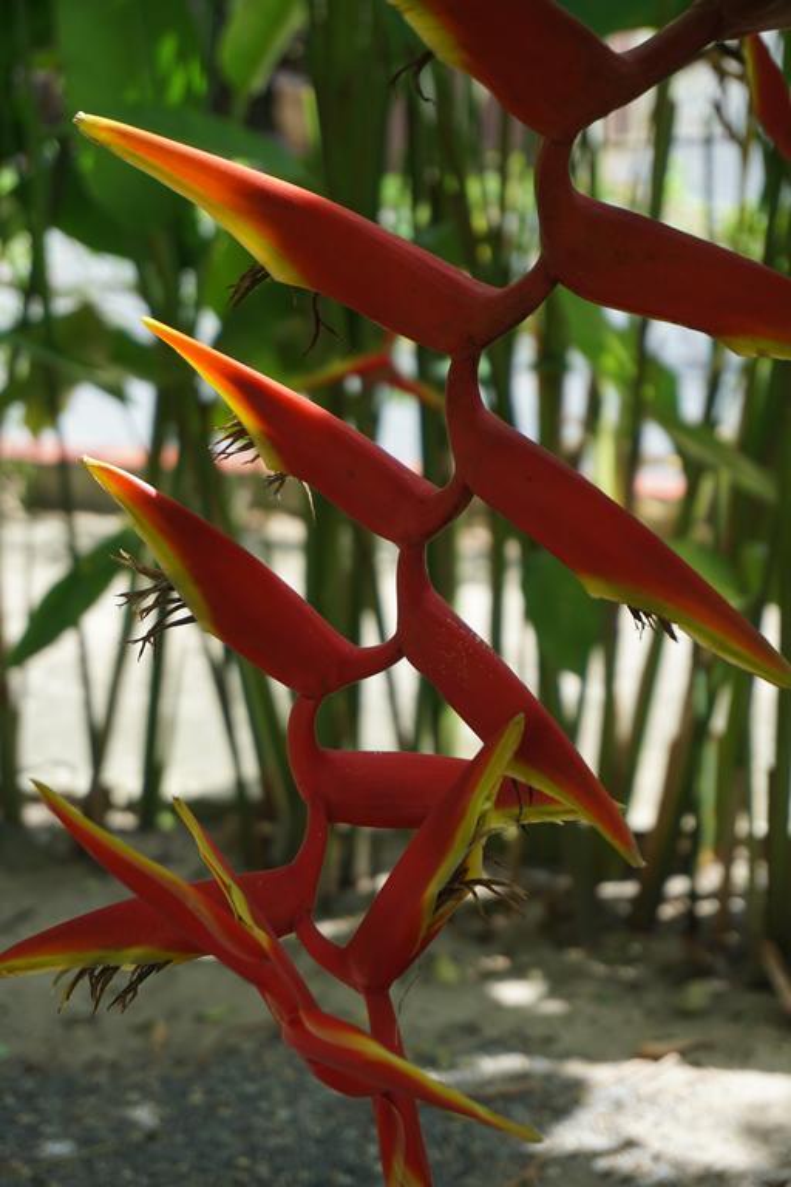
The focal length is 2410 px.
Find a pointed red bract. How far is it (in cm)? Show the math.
Position in the image: (322, 244)
Edges: (74, 118), (504, 331)
Apparent size = sqrt((504 - 74)^2 + (331 - 118)^2) = 480 px
Physical size: about 11.8 cm
Distance from the camera = focal length * physical size / apparent size = 2410 * 11.8 / 480 = 59.2 cm
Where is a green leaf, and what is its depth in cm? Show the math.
Position in the image: (71, 595)
Edges: (6, 666), (132, 530)
Apparent size = sqrt((132 - 6)^2 + (666 - 530)^2) = 185 px
Physical size: about 11.3 cm
Distance from the camera = focal length * physical size / apparent size = 2410 * 11.3 / 185 = 147.2 cm
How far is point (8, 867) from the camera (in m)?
1.846
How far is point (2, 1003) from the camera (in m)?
1.512
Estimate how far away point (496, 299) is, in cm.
59.7
